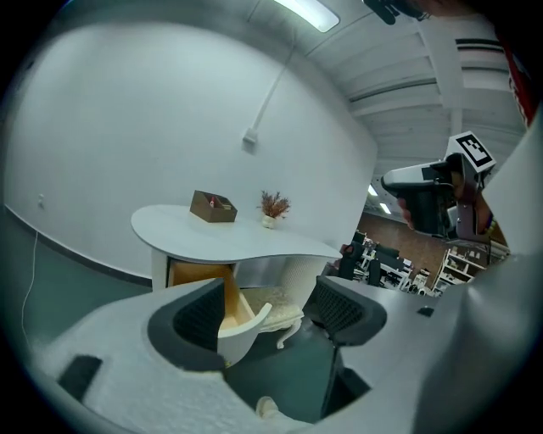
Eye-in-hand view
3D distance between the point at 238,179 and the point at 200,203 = 38.9 cm.
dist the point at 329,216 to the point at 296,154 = 82.4 cm.
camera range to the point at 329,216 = 144.1 cm.
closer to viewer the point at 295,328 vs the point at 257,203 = The point at 295,328.
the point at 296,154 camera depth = 104.6 cm.
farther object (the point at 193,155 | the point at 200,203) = The point at 193,155.
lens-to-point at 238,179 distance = 88.6 cm.
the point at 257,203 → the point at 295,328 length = 90.6 cm.
